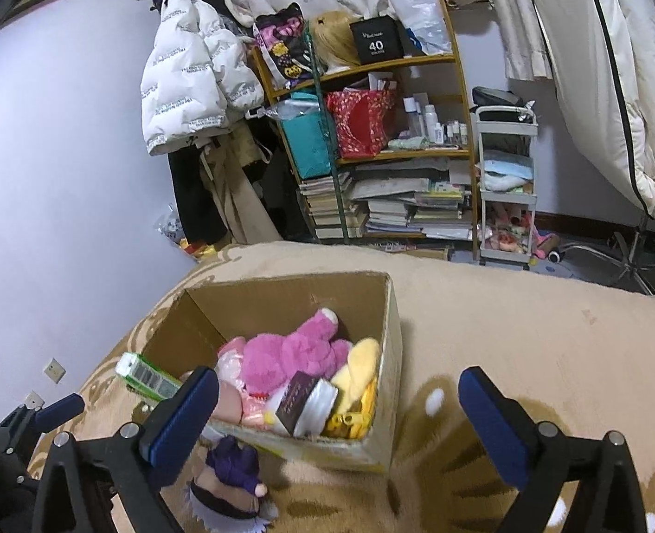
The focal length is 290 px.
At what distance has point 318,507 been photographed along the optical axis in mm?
183

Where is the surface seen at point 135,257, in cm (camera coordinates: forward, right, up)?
(108.9, -87.2, 5.6)

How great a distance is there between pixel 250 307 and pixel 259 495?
19.4cm

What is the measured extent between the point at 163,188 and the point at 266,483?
1313 mm

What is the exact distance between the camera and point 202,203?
1073 mm

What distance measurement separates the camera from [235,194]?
113.0 centimetres

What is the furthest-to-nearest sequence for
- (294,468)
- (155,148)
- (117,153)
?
(117,153) > (155,148) > (294,468)

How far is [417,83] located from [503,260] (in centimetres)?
75.3

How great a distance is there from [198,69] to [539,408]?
111.5 cm

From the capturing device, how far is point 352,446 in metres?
0.136

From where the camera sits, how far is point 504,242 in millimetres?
896

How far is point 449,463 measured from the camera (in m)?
0.185

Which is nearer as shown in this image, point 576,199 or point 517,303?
point 517,303

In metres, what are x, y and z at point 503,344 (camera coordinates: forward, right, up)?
(0.259, 0.190, -0.082)

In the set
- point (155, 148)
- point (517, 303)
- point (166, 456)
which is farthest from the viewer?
point (155, 148)

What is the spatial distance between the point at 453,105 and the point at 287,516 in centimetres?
117.2

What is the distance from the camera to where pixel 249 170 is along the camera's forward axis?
3.730 feet

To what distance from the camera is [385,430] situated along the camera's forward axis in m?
0.176

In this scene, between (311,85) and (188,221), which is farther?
(188,221)

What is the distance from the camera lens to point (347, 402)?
189 millimetres

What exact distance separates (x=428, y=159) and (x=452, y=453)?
92.9cm

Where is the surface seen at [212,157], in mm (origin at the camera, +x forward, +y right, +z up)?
(1006, -450, 431)
